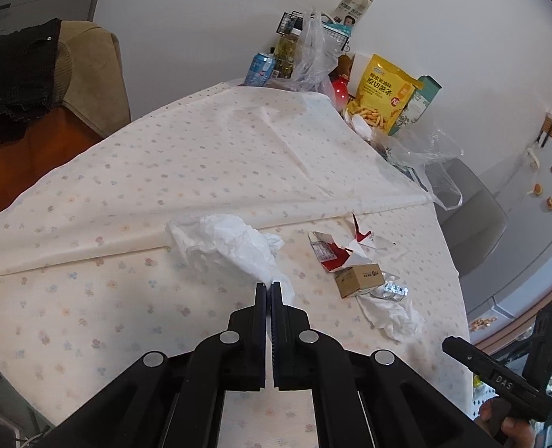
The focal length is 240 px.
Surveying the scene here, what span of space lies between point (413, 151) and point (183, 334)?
541 mm

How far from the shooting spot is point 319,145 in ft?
1.664

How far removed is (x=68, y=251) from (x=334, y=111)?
579 mm

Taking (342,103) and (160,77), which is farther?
(160,77)

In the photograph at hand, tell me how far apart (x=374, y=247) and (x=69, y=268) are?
1.210ft

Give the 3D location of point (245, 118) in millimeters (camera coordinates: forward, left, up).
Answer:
(449, 58, 210)

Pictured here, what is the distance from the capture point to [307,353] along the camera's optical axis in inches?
2.90

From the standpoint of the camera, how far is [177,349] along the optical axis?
15.4 cm

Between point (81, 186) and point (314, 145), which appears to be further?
point (314, 145)

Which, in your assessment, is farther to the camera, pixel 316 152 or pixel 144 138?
pixel 316 152

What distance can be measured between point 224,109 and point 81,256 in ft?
1.311

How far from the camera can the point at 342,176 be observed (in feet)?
1.458

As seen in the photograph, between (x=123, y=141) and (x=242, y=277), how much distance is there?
0.267m

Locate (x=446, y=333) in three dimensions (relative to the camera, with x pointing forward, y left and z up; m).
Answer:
(0.281, -0.266, -0.167)

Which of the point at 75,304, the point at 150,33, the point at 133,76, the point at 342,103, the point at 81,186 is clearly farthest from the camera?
the point at 133,76

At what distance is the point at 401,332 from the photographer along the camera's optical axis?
24.4cm

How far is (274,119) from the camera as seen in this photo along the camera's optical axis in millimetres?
492

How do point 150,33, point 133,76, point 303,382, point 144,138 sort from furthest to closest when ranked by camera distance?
point 133,76 > point 150,33 > point 144,138 > point 303,382

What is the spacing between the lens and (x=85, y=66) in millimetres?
298

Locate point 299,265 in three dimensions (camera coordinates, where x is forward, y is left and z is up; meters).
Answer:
(0.259, -0.025, -0.045)

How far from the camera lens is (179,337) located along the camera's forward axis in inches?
6.35

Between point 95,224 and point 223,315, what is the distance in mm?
140

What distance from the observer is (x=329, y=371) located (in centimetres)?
6.1
